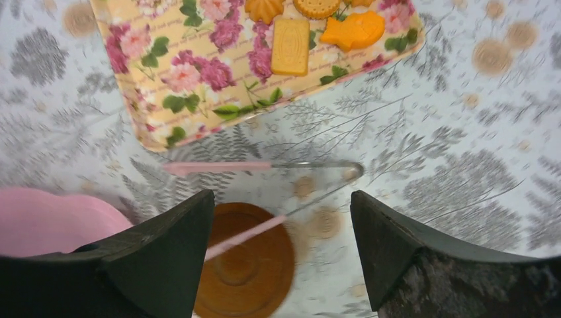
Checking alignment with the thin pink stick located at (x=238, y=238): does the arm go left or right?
Left
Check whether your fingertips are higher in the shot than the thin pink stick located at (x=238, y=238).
Yes
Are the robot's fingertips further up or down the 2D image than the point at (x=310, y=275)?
Up
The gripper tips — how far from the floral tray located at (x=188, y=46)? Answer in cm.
21.6 centimetres
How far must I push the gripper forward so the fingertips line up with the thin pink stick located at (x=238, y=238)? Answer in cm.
3.1 centimetres
